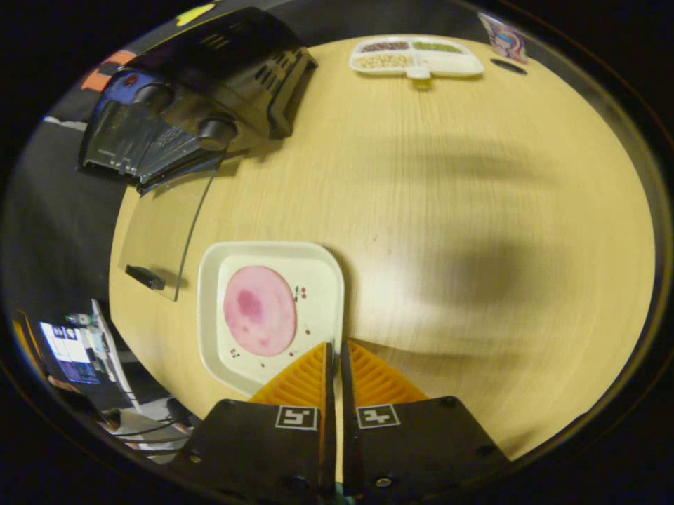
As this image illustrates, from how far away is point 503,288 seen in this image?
0.114 meters

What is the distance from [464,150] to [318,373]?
7.85 inches

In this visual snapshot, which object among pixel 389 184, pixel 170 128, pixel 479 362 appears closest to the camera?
pixel 479 362

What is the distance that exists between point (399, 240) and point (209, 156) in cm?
23.0

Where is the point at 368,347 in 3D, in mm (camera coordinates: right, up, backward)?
(22, -75, -142)

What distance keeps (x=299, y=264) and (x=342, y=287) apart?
4.6 cm

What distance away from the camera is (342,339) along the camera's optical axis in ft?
0.492

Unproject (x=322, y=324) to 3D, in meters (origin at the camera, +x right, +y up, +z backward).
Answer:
(-0.010, -0.060, -0.157)

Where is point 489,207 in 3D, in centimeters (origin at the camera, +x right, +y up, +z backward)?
(10.5, 3.6, -12.5)

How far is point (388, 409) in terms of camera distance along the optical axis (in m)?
0.063

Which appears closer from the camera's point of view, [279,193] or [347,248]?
[347,248]

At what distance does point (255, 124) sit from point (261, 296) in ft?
0.568

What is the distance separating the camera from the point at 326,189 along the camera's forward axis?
0.175m

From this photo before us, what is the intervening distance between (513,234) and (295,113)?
0.830 feet

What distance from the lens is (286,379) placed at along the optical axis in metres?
0.095

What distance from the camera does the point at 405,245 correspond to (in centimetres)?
14.5

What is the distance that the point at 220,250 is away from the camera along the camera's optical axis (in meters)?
0.193

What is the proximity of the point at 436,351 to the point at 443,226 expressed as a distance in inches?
3.70

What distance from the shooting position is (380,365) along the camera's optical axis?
4.29 inches

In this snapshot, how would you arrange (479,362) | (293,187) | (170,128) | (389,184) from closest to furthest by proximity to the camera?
(479,362), (389,184), (293,187), (170,128)

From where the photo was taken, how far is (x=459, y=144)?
139mm

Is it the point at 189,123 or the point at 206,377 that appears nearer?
the point at 189,123
